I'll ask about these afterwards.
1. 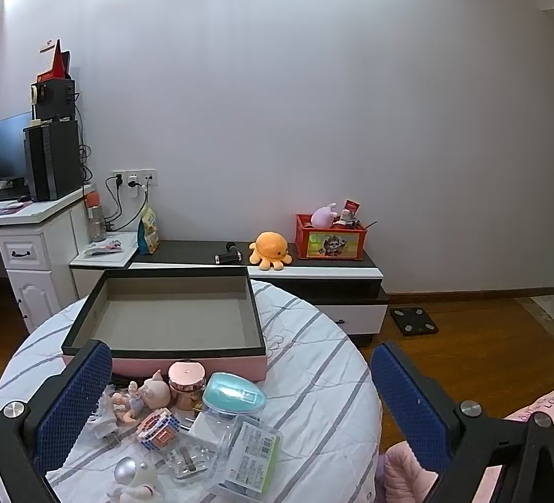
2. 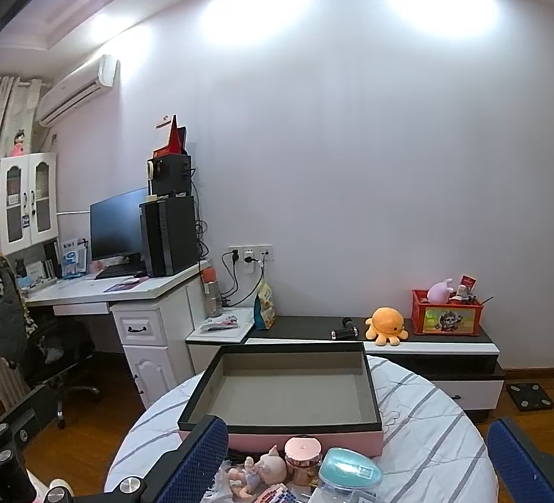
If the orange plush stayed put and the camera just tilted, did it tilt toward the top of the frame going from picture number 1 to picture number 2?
Yes.
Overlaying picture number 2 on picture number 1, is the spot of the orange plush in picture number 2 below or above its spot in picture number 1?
Below.
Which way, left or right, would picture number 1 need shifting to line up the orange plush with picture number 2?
Right.
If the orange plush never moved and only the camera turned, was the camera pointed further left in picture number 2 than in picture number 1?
Yes.
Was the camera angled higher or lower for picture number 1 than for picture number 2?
Lower.
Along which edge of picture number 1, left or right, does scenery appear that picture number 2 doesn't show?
Right.
